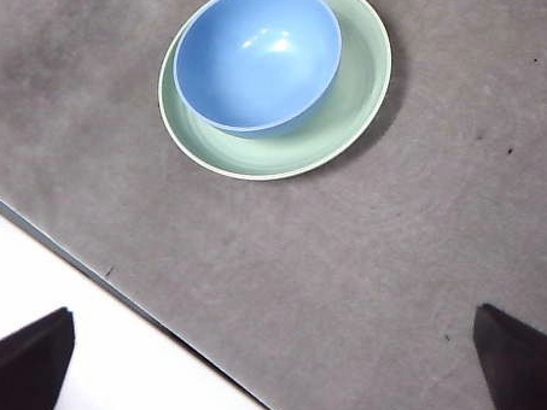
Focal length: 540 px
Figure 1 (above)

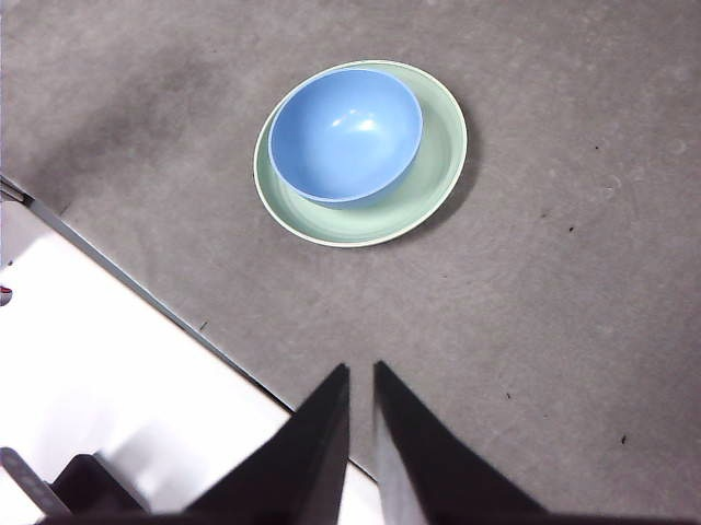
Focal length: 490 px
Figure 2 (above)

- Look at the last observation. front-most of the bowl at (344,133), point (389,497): point (389,497)
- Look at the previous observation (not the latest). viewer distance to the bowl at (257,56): 472 mm
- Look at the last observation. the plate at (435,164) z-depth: 449 mm
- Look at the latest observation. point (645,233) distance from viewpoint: 398 mm
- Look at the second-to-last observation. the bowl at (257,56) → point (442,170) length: 186 mm
